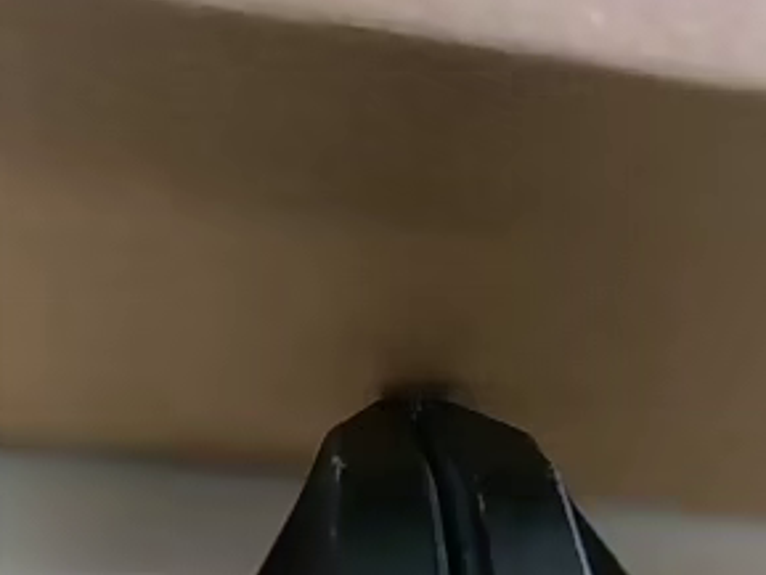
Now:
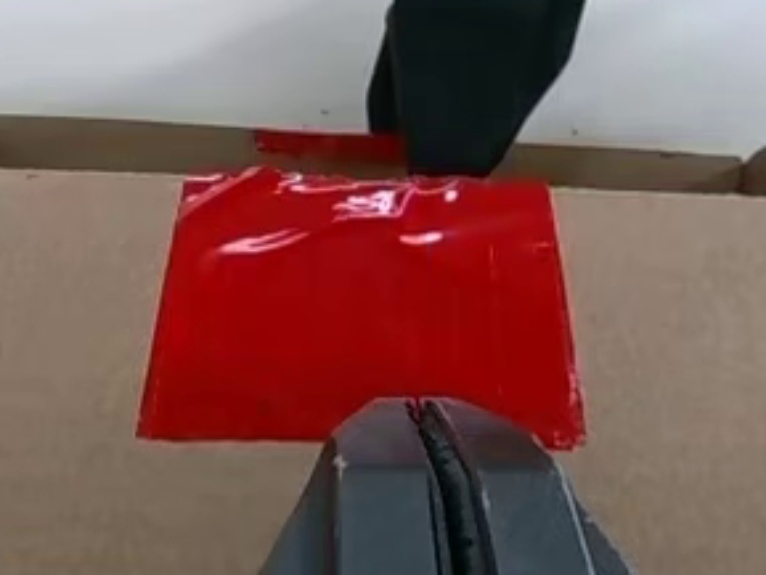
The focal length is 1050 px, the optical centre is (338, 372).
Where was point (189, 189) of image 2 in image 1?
out of view
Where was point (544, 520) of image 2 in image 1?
on the gripper
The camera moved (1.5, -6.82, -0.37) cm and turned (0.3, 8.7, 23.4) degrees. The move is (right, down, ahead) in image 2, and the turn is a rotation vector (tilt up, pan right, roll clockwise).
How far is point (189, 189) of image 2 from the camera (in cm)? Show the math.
Same point in image 1: out of view, so can't triangulate
Estimated depth ≈ 13.4 cm
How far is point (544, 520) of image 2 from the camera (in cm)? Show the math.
Same point in image 1: it moves with the camera, so can't triangulate
Estimated depth ≈ 7.9 cm
